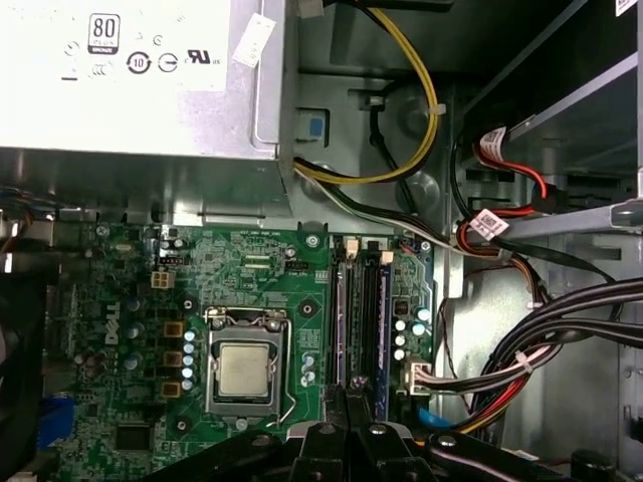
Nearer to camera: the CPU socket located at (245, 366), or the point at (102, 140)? Closer: the point at (102, 140)
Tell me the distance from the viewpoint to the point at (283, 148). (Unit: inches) Looks like 5.1 in.
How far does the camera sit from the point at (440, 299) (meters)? Somewhere near 0.265 m.
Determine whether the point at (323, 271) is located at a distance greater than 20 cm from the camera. yep
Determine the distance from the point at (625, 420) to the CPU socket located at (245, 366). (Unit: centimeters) The distance is about 26.7 cm.
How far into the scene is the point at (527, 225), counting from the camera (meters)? Close to 0.172 m.
